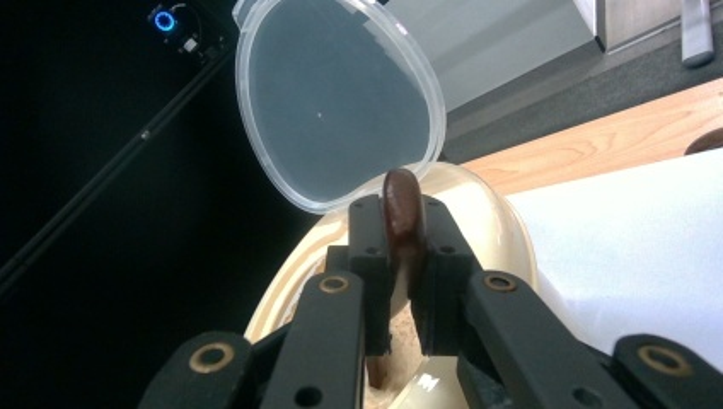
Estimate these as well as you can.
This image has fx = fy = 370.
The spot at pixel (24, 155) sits 94.5cm from the camera.
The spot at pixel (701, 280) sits 21.6cm from the camera.
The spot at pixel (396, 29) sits 16.0cm from the camera.
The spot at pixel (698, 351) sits 19.8cm from the camera.
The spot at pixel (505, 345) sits 5.6cm from the camera.
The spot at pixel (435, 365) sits 11.6cm from the camera.
